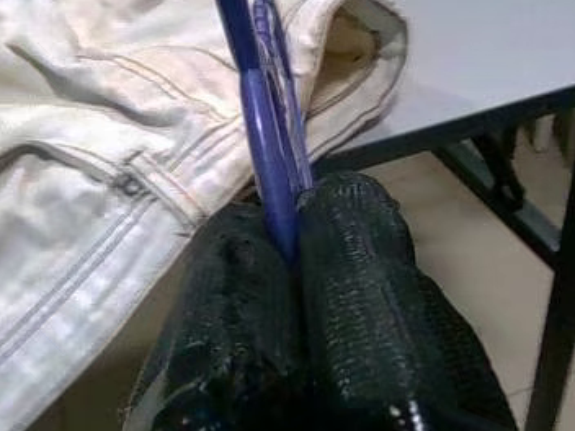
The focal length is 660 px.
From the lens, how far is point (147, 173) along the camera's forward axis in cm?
28.6

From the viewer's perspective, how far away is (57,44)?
36.2 centimetres

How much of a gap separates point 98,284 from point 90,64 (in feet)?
0.398

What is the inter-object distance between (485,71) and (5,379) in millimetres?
291

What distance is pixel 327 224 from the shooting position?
0.078 m

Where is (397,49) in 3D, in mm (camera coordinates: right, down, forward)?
(56, -85, 336)

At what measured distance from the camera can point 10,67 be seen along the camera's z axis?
34.8 centimetres

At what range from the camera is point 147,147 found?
0.293 meters

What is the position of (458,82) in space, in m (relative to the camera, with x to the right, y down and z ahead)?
(0.094, -0.074, 0.367)

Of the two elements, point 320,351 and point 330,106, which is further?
point 330,106

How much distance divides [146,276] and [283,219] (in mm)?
206

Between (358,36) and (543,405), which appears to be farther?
(543,405)

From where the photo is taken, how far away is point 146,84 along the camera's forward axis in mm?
321

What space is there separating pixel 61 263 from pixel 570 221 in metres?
0.415

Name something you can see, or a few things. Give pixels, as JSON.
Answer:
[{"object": "purple hanger", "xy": [258, 92]}]

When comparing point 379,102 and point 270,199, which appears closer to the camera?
point 270,199

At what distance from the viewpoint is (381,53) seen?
33.8 cm

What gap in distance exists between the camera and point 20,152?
0.296m
